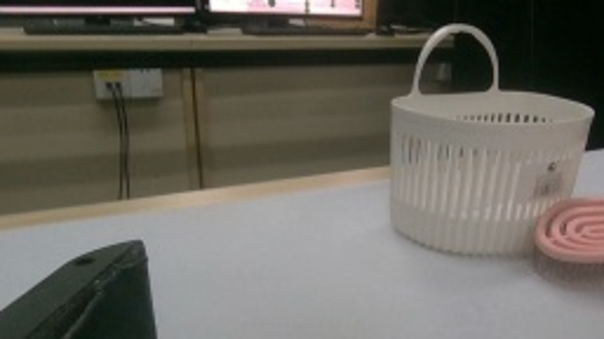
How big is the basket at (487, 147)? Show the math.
Physical size ~ 13.9 cm
Edge pixels: (393, 105), (559, 199)
Apparent size = sqrt((559 - 393)**2 + (199 - 105)**2) = 191 px
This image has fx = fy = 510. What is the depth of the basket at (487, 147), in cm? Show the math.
Depth = focal length * physical size / apparent size = 510 * 13.9 / 191 = 37.1 cm
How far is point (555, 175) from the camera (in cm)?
36.4
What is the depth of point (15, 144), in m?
1.296
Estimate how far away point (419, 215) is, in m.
0.388
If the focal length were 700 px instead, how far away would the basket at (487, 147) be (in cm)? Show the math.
Depth = focal length * physical size / apparent size = 700 * 13.9 / 191 = 50.9 cm
